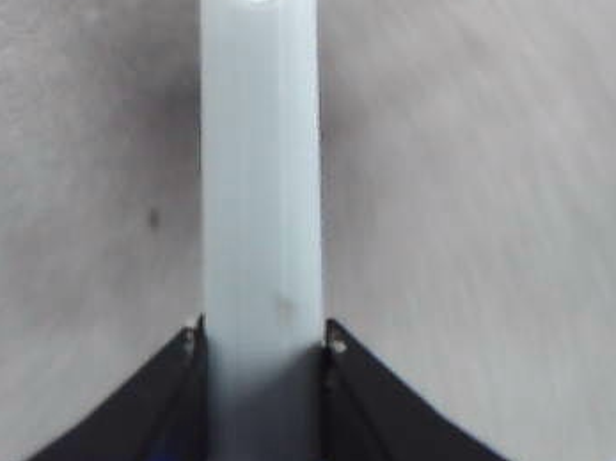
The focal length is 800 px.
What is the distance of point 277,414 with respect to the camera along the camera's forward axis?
117 millimetres

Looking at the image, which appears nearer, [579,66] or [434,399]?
[434,399]

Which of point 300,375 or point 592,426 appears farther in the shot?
point 592,426

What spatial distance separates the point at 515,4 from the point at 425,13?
0.114ft

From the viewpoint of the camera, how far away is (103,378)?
281 mm

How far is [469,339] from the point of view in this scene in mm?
286

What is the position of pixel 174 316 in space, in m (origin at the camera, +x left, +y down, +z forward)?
(0.047, 0.031, 0.286)

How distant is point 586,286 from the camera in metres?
0.29

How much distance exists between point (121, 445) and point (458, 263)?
21.5 cm

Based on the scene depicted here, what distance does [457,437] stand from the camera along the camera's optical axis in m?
0.10

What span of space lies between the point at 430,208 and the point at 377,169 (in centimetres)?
2.4

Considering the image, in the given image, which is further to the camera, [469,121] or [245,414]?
[469,121]

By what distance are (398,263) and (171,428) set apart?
19.8cm

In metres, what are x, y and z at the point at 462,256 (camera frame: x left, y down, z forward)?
(-0.055, 0.009, 0.292)

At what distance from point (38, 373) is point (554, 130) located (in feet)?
0.68

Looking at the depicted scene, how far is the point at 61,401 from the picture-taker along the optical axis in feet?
0.92

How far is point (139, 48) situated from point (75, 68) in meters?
0.03

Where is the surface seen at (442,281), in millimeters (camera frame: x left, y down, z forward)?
(-48, 18, 290)

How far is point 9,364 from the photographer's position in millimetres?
282

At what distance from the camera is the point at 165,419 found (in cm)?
9.8

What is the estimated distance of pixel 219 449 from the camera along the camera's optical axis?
0.386 ft

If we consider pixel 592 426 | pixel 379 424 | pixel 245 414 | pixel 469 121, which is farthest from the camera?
pixel 469 121

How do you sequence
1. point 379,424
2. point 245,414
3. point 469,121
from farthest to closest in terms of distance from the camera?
point 469,121, point 245,414, point 379,424
